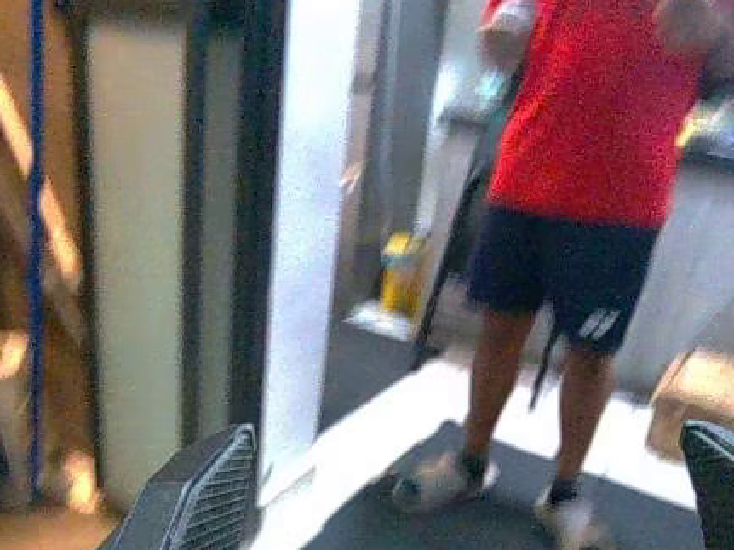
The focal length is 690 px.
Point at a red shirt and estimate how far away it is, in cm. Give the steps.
Location: (615, 67)
Edge pixels: (520, 92), (697, 92)
Size in pixels = 697 - 520 = 177 px
Physical size ~ 27.3 cm
Distance from the camera = focal length * physical size / size in pixels = 690 * 27.3 / 177 = 106.4 cm
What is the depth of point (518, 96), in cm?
116.6
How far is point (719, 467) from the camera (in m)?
0.098
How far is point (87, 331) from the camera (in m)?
1.082
